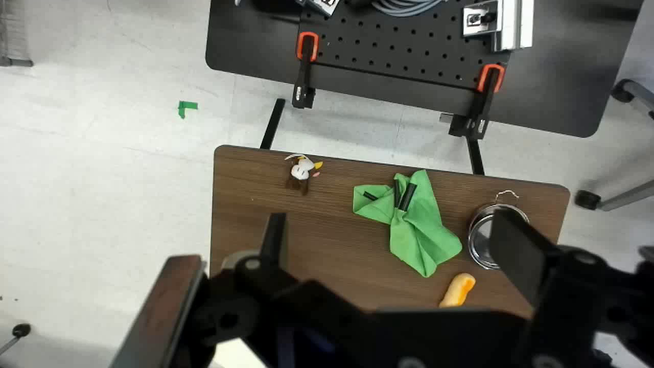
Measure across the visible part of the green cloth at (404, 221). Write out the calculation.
True size ≈ 17.7 cm
Edges: (386, 185), (430, 274)
Size in pixels = √((430 - 386)² + (274 - 185)²) = 99 px
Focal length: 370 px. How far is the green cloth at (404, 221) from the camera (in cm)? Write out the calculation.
Distance = focal length × true size / size in pixels = 370 × 17.7 / 99 = 66.2 cm
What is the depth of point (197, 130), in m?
1.40
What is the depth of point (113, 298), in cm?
160.8
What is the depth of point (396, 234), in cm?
66.7
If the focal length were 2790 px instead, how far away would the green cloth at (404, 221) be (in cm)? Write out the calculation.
Distance = focal length × true size / size in pixels = 2790 × 17.7 / 99 = 498.8 cm
